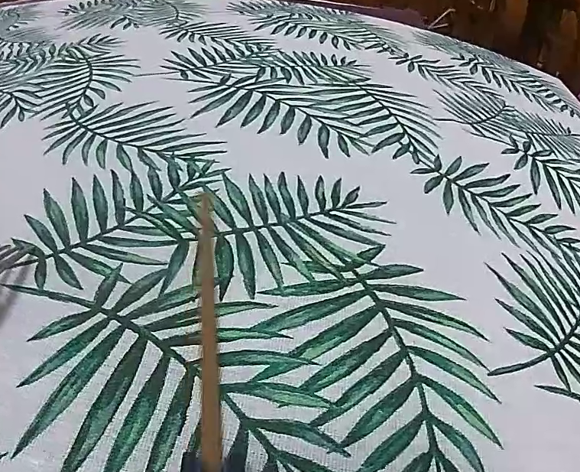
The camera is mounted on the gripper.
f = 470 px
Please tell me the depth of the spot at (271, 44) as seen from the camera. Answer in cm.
39.4
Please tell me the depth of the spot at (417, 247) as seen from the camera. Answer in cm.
20.5
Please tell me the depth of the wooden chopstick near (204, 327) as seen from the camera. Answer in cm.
15.1
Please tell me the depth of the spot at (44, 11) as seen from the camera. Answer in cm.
49.9
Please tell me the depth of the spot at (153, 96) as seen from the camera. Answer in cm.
29.0
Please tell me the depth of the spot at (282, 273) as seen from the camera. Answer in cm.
18.0
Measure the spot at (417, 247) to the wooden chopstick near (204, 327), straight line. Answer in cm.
10.4
